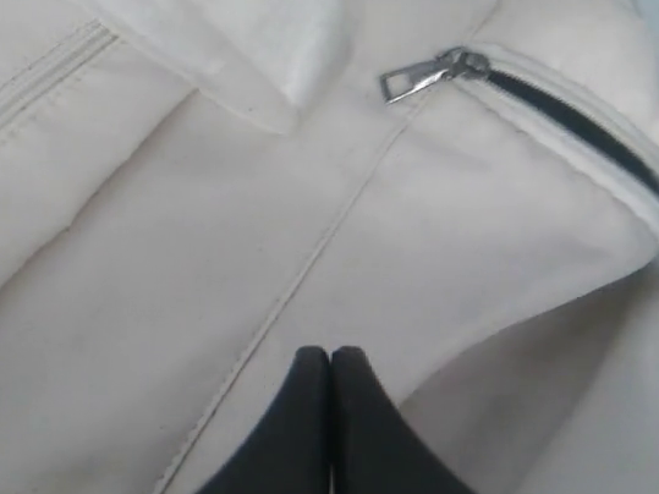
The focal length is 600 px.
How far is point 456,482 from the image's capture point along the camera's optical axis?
0.243 feet

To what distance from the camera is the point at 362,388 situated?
97 millimetres

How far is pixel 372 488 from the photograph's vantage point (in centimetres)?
7.1

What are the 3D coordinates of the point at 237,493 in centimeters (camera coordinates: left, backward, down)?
(1.1, -7.0, 2.8)

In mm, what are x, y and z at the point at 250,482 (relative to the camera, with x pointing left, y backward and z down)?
(9, -73, 28)

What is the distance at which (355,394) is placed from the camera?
9.5cm

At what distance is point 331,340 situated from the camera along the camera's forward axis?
0.707 feet

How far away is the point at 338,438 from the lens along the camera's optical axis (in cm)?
8.9

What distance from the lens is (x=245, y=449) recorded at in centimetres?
8.1

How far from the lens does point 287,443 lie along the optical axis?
82 millimetres

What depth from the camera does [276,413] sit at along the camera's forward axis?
0.090 m

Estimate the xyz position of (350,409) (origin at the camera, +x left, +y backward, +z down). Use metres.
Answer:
(-0.003, -0.091, 0.024)
